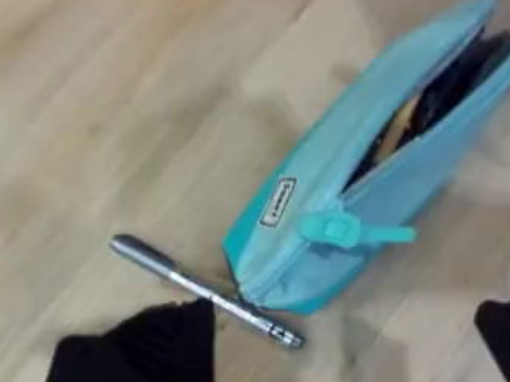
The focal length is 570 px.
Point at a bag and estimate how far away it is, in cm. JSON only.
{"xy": [373, 157], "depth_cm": 32.7}
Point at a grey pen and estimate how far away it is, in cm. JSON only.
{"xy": [129, 247], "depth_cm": 37.1}
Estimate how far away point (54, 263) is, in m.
0.378
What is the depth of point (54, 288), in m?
0.376
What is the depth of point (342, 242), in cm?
28.7
